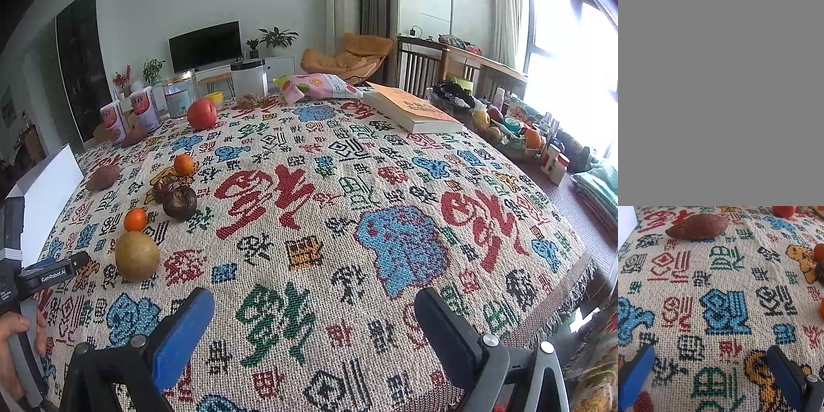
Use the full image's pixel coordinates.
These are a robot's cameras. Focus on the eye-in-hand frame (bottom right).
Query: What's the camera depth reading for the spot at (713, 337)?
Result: Around 12.5 centimeters.
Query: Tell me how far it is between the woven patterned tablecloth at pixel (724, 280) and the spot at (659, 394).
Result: About 12.8 centimeters apart.
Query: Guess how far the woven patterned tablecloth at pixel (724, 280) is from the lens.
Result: 16.3 centimeters or so.
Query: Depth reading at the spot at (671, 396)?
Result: The depth is 9.5 centimeters.
